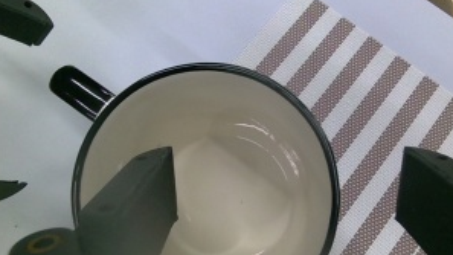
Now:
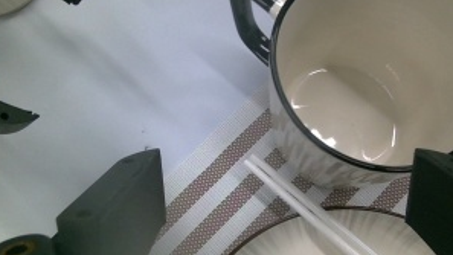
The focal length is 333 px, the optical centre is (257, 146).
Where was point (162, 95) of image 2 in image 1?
[31, 181]
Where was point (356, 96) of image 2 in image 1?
[245, 168]
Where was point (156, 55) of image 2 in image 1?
[23, 135]
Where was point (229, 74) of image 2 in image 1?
hidden
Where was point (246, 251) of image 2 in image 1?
out of view
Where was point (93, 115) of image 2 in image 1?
out of view
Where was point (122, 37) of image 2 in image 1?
out of view
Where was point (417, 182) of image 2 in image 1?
on the gripper
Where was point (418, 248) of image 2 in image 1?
out of view
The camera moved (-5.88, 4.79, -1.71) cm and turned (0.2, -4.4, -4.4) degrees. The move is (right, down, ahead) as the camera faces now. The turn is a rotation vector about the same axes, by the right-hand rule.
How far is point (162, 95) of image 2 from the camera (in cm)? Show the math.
Same point in image 1: (31, 181)
Lens distortion: small
Corrected for the turn = (31, 181) rotated by (-0.2, 4.4, 4.4) degrees = (65, 165)
Parallax in x = 65 - 162 = -97 px
Pixels from centre = 65 - 257 = -192 px
Depth = (focal length * move right - pixels from centre * move ahead) / parallax = (333 * (-5.88) - (-192) * (-1.71)) / (-97) = (-1958.04 - 328.32) / (-97) = -2286.36 / (-97) = 23.6 cm
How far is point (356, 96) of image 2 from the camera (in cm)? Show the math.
Same point in image 1: (245, 168)
Lens distortion: small
Corrected for the turn = (245, 168) rotated by (-0.2, 4.4, 4.4) degrees = (269, 169)
Parallax in x = 269 - 356 = -87 px
Pixels from centre = 269 - 257 = 12 px
Depth = (focal length * move right - pixels from centre * move ahead) / parallax = (333 * (-5.88) - 12 * (-1.71)) / (-87) = (-1958.04 - (-20.52)) / (-87) = -1937.52 / (-87) = 22.3 cm
